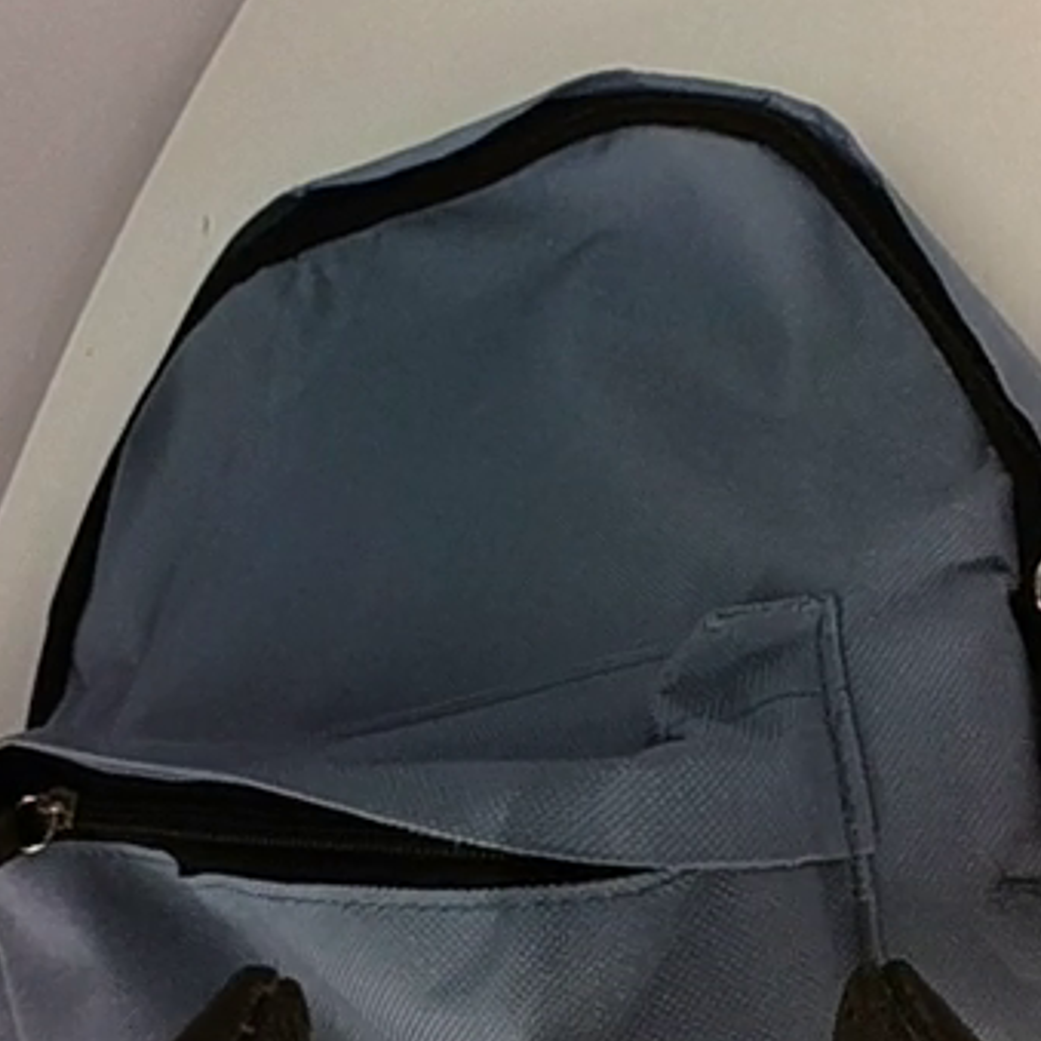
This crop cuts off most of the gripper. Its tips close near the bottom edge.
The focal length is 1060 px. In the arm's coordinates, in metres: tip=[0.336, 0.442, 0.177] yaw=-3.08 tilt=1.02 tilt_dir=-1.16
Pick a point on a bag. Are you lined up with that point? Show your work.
Bag: at (615, 618)
Going straight down, the gripper lands at: (938, 972)
Offset right in the picture ≈ -0.050 m
Offset up in the picture ≈ 0.081 m
Picture right, in the arm's axes = (cos(yaw), sin(yaw)) = (cos(-3.08), sin(-3.08)) = (-0.998, -0.062)
Picture up, in the arm's axes = (-sin(yaw), cos(yaw)) = (0.062, -0.998)
Move = offset right × picture right + offset up × picture up = -0.050 × (-0.998, -0.062) + 0.081 × (0.062, -0.998) = (0.055, -0.078) m
Goal = tip + move = (0.336, 0.442) + (0.055, -0.078) = (0.391, 0.364) m
Distance to move = √(0.055² + (-0.078)²) = 0.095 m
Lined up (within 0.02 m)? 0.095 ≥ 0.02, so no
